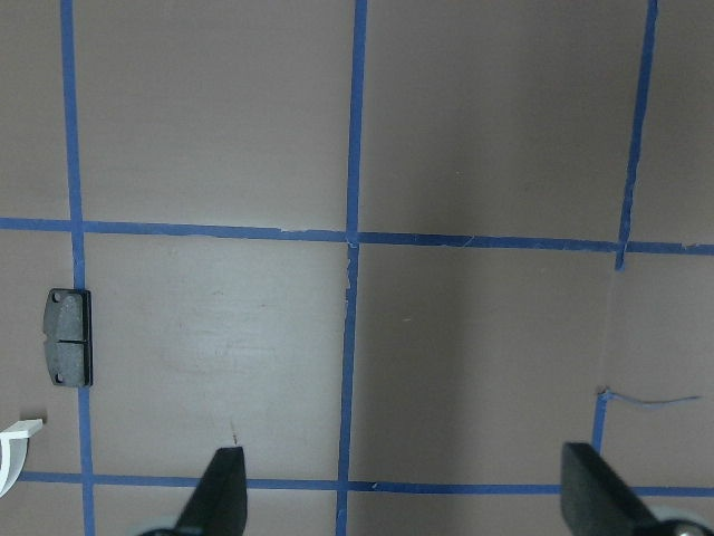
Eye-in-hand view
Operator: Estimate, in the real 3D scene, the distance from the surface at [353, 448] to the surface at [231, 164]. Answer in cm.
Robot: My estimate is 28.4 cm.
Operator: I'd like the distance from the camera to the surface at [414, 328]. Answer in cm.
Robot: It's 47.3 cm away.
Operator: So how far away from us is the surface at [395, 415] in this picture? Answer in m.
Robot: The surface at [395, 415] sits about 0.486 m away.
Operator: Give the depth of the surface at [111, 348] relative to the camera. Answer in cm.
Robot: Maybe 46.9 cm.
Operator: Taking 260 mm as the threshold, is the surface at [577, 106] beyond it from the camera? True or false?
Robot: True.
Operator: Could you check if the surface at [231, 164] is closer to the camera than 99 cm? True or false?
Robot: True.
